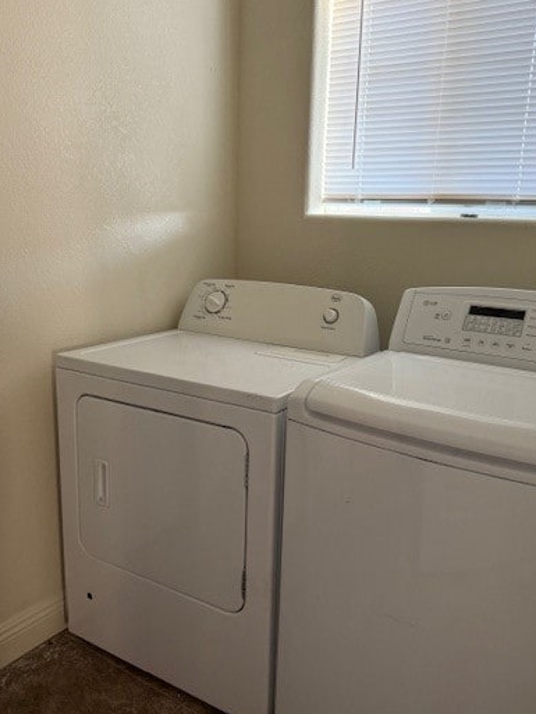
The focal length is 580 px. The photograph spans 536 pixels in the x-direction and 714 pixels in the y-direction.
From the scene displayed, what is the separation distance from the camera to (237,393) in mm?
1303

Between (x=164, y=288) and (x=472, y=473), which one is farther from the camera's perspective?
(x=164, y=288)

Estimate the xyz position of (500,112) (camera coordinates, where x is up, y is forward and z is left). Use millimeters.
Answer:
(732, 1704, -695)

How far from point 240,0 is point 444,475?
6.06 ft

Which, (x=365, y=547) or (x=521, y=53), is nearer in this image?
(x=365, y=547)

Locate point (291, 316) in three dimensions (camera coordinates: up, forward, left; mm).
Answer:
(128, 1833, -76)

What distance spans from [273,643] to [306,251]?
1.26 metres

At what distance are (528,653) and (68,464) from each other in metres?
1.24

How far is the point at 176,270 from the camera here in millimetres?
2017

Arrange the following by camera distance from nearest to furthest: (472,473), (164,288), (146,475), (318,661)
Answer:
(472,473)
(318,661)
(146,475)
(164,288)

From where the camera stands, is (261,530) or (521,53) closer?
(261,530)

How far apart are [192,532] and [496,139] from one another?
1424 mm

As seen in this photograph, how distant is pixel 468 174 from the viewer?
179 cm

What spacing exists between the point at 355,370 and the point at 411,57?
1.11 metres

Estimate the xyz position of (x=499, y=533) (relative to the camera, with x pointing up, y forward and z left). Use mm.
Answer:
(-304, 991, -397)

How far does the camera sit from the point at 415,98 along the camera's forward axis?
72.5 inches

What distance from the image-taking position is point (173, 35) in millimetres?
1832

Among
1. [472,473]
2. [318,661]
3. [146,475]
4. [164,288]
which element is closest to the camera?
[472,473]

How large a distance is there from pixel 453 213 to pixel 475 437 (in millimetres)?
1041

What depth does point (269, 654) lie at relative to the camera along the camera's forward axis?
1384mm

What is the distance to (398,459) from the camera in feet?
3.55

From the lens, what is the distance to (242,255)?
223 cm

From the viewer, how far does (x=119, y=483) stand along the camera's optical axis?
157 centimetres
